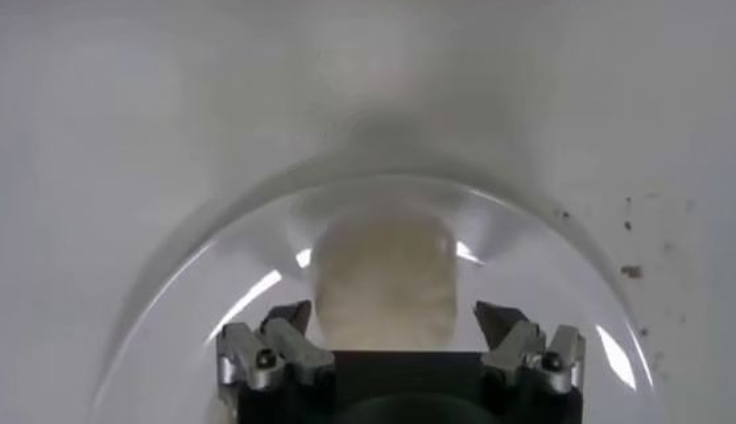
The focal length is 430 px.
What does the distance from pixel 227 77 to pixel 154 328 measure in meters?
0.144

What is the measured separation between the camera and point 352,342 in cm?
26.0

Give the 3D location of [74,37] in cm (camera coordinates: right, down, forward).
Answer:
(-16.8, -9.9, 24.6)

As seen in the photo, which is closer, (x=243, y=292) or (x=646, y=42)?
(x=243, y=292)

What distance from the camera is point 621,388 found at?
25.1cm

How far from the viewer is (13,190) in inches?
9.35

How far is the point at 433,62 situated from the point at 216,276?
17.5cm

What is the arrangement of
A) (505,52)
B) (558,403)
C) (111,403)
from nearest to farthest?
(558,403)
(111,403)
(505,52)

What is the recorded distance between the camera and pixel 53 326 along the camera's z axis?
235mm

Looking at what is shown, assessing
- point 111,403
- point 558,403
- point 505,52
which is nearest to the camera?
point 558,403

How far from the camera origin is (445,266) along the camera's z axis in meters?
0.244

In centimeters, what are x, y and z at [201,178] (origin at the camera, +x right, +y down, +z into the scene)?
(-9.5, -1.9, 24.6)

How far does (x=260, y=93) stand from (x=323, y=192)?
7.6 cm

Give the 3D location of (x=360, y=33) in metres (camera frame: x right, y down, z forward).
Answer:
(-0.004, -0.107, 0.259)

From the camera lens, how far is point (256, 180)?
24.9 cm

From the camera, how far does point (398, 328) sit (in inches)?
9.95

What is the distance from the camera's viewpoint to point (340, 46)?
0.844 feet

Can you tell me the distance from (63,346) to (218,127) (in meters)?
0.145

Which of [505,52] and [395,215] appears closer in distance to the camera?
[395,215]

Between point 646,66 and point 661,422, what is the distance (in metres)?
0.220

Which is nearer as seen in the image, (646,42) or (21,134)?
(21,134)

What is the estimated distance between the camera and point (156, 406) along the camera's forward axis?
0.231 meters

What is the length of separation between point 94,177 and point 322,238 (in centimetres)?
13.3
